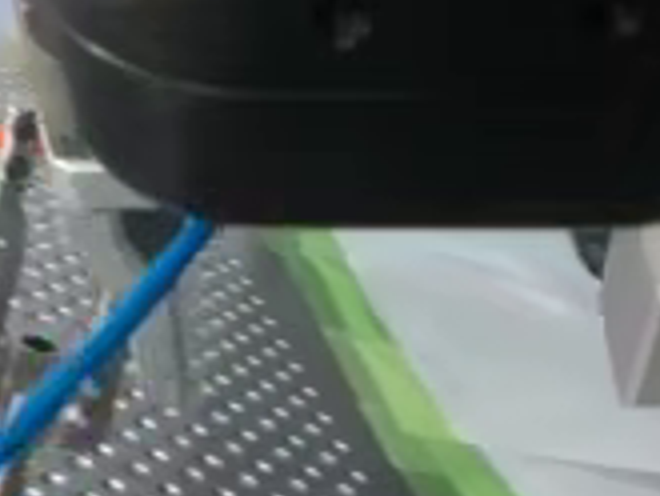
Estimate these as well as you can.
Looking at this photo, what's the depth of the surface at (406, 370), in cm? Roughly 56.9 cm.
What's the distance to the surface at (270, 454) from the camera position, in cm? Roughly 45.4 cm.
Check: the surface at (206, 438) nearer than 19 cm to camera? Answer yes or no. No.
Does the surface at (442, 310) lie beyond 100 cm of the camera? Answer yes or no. No.
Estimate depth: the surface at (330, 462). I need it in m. Roughly 0.467 m.
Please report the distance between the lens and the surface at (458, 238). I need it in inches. Roughly 31.4 in.
